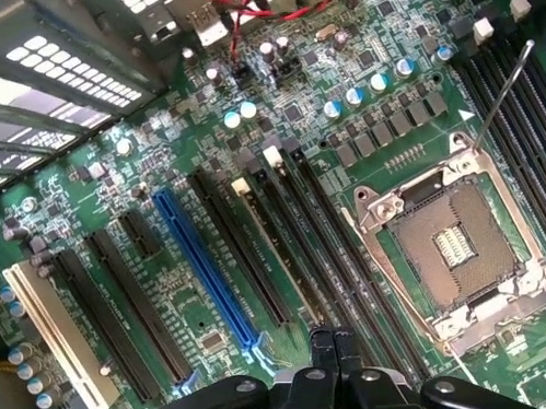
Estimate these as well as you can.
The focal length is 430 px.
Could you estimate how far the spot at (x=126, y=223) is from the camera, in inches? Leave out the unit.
8.5
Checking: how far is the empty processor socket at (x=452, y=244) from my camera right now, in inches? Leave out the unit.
8.5
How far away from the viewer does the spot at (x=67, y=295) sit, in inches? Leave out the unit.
9.1
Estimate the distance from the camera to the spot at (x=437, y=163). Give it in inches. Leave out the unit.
8.4
